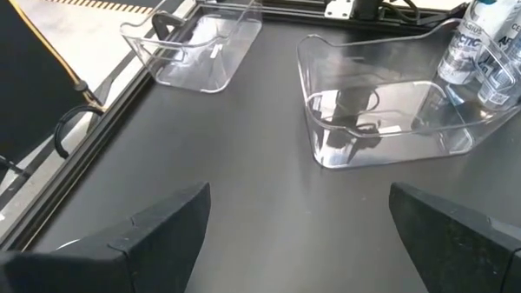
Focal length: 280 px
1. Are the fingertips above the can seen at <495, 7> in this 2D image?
No.
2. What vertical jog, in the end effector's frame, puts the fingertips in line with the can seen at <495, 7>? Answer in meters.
The gripper should go 0.100 meters up.
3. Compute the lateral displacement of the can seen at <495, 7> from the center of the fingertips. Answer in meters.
0.265 meters to the right, roughly.
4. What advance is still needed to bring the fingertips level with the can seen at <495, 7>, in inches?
Estimated 11.9 inches.
